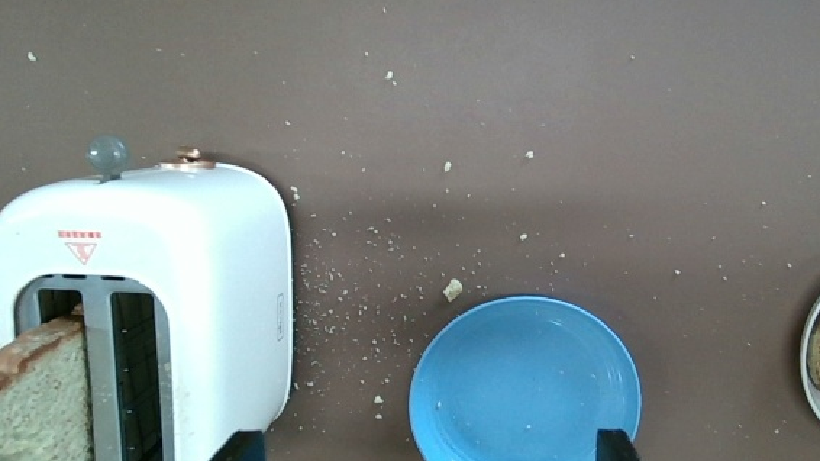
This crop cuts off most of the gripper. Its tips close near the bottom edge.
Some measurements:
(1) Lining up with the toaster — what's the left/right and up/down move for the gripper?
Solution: Left by 157 millimeters / up by 36 millimeters
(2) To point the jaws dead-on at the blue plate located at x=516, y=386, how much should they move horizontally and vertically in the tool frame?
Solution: Right by 52 millimeters / down by 105 millimeters
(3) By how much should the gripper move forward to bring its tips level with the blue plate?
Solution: 323 millimeters
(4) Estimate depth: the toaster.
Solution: 314 millimeters
